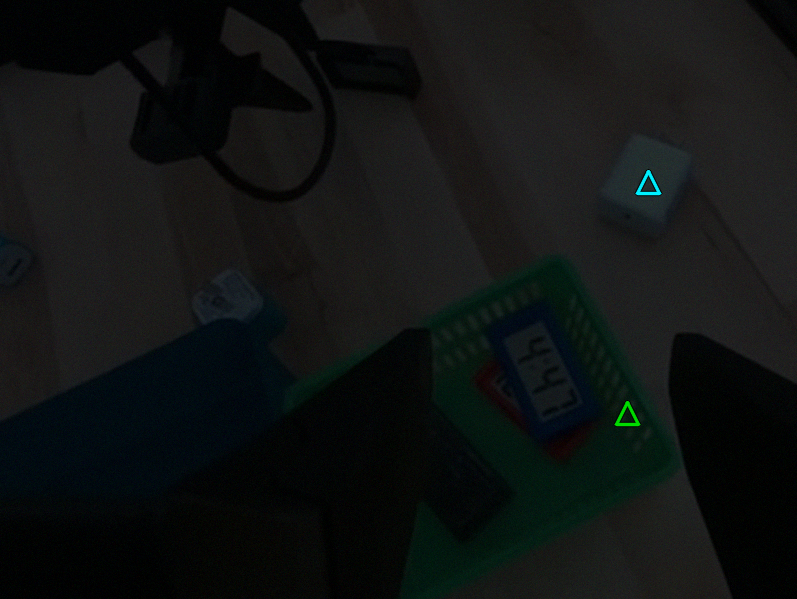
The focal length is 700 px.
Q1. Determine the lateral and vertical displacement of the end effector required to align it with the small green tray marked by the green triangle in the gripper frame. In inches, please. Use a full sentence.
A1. Lining the jaws up with the small green tray marked by the green triangle requires a translation of 2.1 inches right and 5.3 inches down.

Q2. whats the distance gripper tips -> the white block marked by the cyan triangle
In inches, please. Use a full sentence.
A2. The gap between the jaw tips and the white block marked by the cyan triangle is about 11.1 inches.

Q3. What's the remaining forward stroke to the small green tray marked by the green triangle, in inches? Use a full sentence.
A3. Depth-wise, along the approach, the small green tray marked by the green triangle lies in front of the fingers by 7.2 inches.

